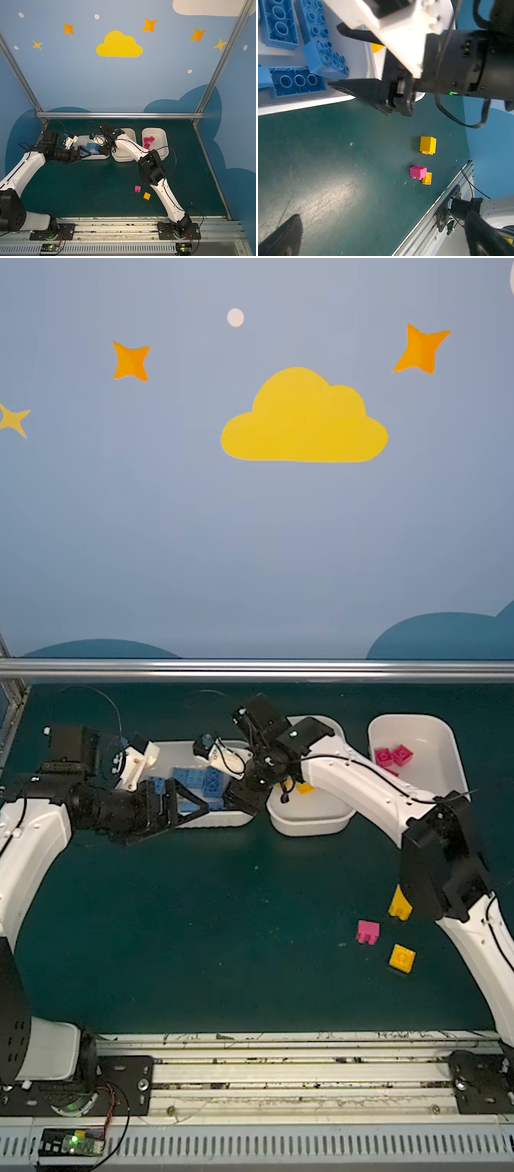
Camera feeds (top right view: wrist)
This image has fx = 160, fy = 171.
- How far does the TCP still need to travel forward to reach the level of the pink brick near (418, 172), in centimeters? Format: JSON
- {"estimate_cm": 24.0}
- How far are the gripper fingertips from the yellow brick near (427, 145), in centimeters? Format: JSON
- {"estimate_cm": 35.9}
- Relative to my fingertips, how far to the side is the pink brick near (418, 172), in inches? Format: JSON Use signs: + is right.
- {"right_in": 3.5}
